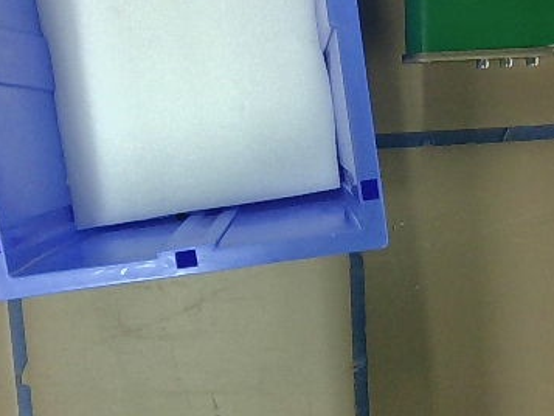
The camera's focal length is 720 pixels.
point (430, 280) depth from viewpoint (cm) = 50.1
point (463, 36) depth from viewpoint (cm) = 40.7
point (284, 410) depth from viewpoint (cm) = 52.0
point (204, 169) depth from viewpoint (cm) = 46.0
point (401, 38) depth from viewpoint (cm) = 47.8
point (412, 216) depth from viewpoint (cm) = 49.5
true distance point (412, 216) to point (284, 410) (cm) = 16.8
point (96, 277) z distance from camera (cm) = 36.7
